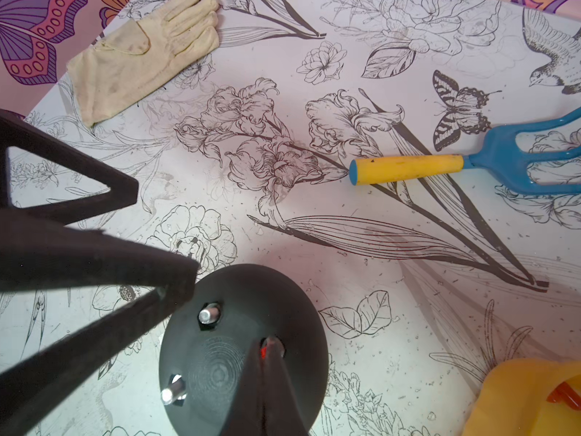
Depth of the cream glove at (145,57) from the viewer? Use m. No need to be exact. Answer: Looks like 0.33 m.
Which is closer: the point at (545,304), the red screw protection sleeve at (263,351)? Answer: The red screw protection sleeve at (263,351) is closer.
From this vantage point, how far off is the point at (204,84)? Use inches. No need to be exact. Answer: It's roughly 13 in from the lens.
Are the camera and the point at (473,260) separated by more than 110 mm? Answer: Yes
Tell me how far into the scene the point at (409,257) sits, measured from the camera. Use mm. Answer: Roughly 252 mm.
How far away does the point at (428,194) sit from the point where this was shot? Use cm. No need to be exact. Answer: I'd estimate 27 cm.
